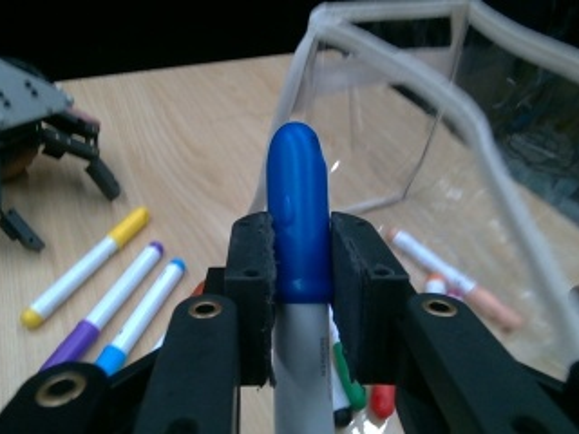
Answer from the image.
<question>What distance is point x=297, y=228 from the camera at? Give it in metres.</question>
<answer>0.106</answer>
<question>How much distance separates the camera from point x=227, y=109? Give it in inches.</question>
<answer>20.6</answer>
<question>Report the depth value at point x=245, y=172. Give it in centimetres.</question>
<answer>43.7</answer>
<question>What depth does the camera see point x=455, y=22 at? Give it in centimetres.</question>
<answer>30.0</answer>
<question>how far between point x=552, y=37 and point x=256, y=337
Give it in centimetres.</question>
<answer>208.8</answer>
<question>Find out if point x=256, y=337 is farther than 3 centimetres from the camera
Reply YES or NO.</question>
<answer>YES.</answer>
